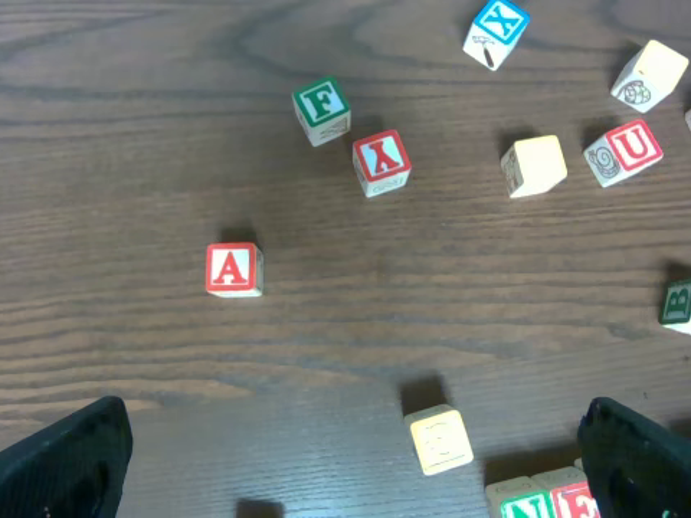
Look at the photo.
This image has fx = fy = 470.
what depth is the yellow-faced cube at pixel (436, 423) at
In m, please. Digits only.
0.272
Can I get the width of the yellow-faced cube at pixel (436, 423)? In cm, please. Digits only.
3.0
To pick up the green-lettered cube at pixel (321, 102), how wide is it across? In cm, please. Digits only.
3.4
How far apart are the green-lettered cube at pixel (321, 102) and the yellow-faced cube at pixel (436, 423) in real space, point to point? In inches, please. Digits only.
8.5
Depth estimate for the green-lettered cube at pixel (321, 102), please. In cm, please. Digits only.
31.0
